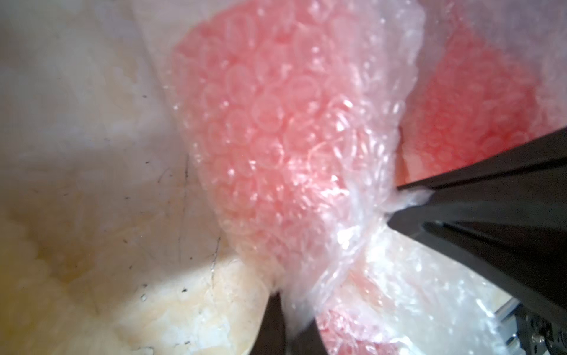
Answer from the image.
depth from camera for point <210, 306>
0.129 metres

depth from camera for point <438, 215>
0.090 metres

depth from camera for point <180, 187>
0.119 metres

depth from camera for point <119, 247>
0.112 metres

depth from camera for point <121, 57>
0.107 metres

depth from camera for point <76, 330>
0.108 metres

